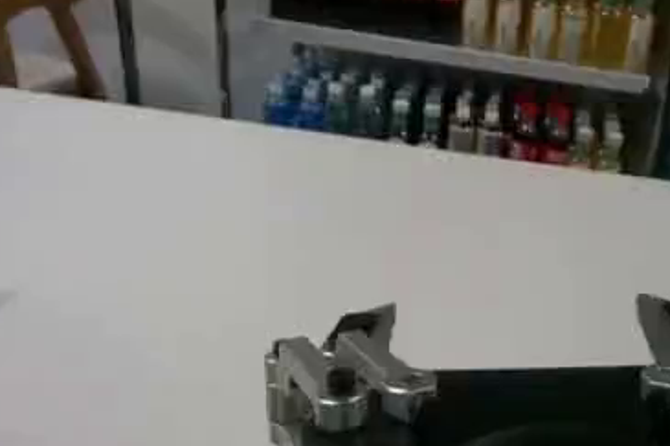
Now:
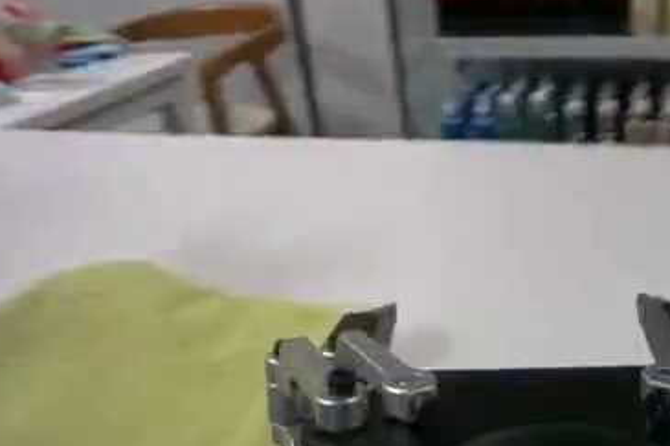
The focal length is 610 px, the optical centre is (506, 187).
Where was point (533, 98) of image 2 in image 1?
[362, 91]
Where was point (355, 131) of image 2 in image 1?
[177, 102]
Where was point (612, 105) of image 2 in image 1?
[437, 108]
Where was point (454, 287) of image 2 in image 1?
[217, 256]
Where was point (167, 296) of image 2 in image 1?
out of view
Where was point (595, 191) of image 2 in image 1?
[376, 182]
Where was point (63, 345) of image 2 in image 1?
out of view
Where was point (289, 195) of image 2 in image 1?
[59, 156]
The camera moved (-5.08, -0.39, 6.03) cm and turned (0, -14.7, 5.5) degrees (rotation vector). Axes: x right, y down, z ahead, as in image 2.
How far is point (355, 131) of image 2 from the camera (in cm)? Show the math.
In image 1: (177, 102)
Lens distortion: small
With the camera's turn undone = (177, 102) rotated by (0, 14.7, -5.5) degrees = (352, 132)
Shift in x = 352 - 355 = -3 px, too small to triangulate
Depth ≈ 218.3 cm
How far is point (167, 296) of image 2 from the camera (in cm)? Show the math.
In image 1: out of view, so can't triangulate
Depth ≈ 42.9 cm
